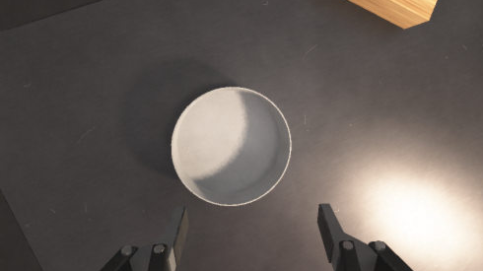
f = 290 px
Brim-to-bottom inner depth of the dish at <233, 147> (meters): 0.028 m
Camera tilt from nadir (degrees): 10°
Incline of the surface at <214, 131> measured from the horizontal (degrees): 0°
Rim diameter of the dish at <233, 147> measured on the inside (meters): 0.104 m
